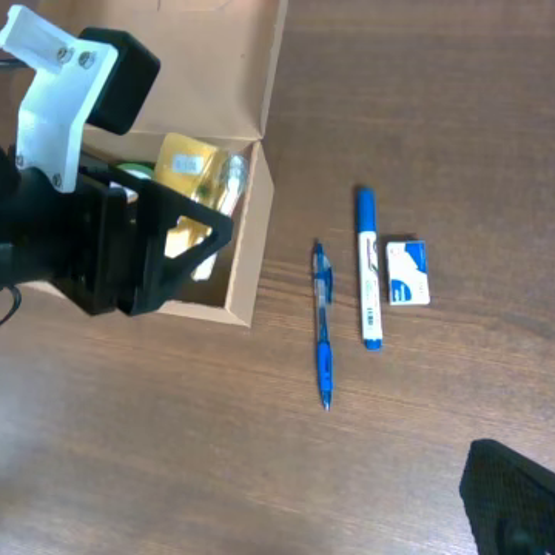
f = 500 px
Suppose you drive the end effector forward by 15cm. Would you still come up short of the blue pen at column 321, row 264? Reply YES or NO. YES.
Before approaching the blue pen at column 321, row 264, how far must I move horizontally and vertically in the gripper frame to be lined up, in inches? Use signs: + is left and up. (-3.2, -4.1)
